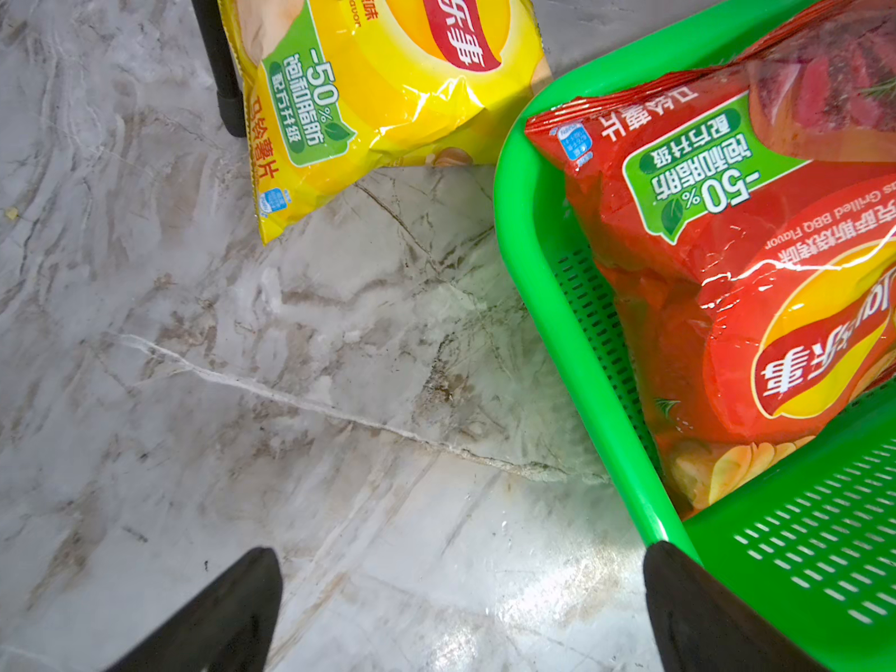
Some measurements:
With respect to the fingers, the bright green perforated plastic basket near 857,542 is located on the right.
To be in line with the yellow bag near 379,82, the fingertips should slide 4.0 cm left.
To line up on the orange-red chip bag near 767,180, the camera view shows the gripper should go up.
To bring the tool in line with the orange-red chip bag near 767,180, nudge it right.
The gripper's remaining advance to be level with the orange-red chip bag near 767,180 is 11.0 cm.
